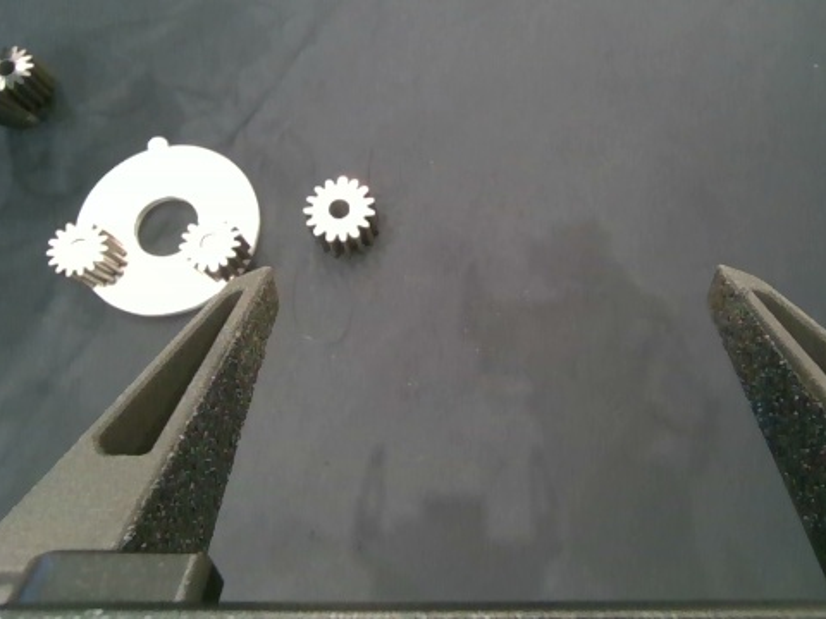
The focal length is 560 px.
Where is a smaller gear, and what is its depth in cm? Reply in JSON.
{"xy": [214, 248], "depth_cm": 38.4}
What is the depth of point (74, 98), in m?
0.457
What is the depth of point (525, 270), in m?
0.410
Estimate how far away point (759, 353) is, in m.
0.105
